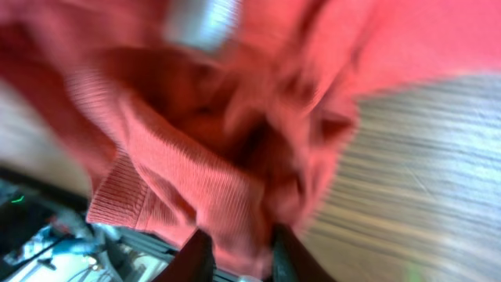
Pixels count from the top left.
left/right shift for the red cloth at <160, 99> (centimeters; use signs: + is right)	-5.0
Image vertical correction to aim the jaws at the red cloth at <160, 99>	up
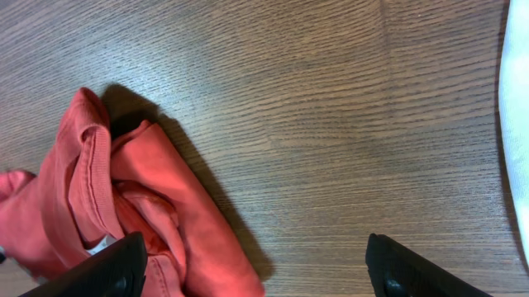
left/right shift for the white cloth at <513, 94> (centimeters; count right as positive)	+12.6
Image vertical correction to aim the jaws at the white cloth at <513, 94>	up
